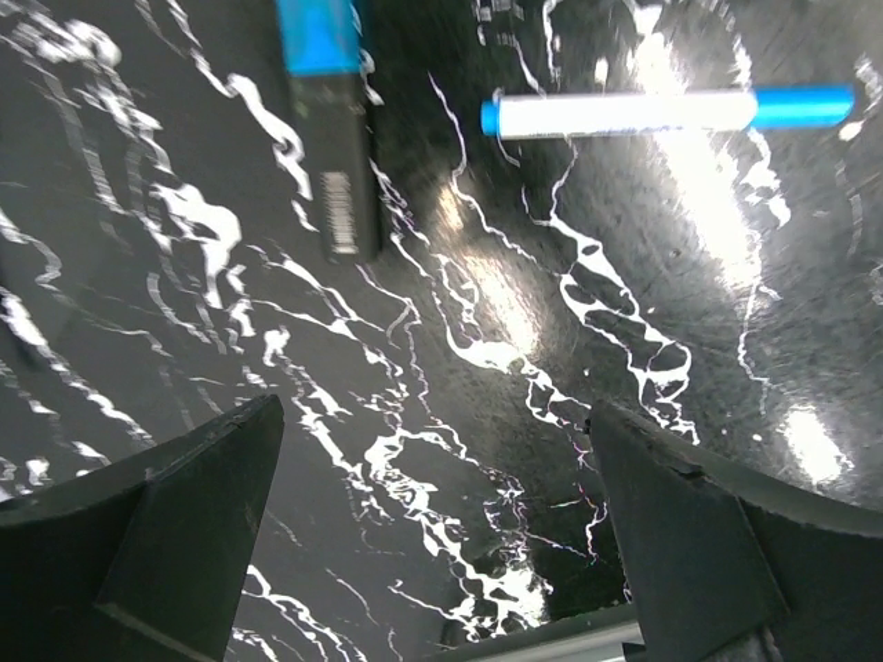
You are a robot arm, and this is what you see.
Lateral offset, tool tip to the blue-capped white marker located at [559, 116], in cm? Answer: 4.4 centimeters right.
What advance is still needed to bring the fingertips level with the blue-capped white marker located at [559, 116], in cm? Answer: Roughly 10.7 centimeters.
What side-to-side motion aligns the claw with the blue cap located at [802, 106], in cm? Answer: 12.3 centimeters right.
How far forward along the gripper's pointing direction does the blue cap located at [802, 106] sit relative to the gripper's fingertips, in cm? Answer: Roughly 9.5 centimeters.
